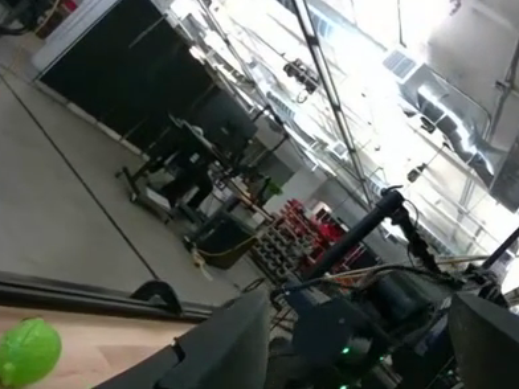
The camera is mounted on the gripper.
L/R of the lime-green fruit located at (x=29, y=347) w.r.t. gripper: Left.
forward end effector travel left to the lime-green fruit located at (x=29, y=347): 24.1cm.
